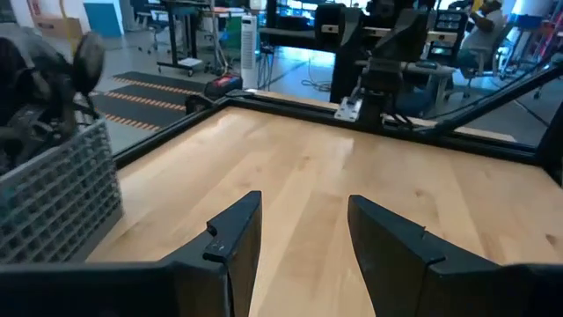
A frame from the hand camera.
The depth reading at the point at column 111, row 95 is 3.1 m.
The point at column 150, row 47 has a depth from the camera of 4.5 m.
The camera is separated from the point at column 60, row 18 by 4.6 m.
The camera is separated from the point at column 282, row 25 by 1.2 m.
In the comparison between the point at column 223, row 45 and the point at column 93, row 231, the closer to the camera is the point at column 93, row 231.
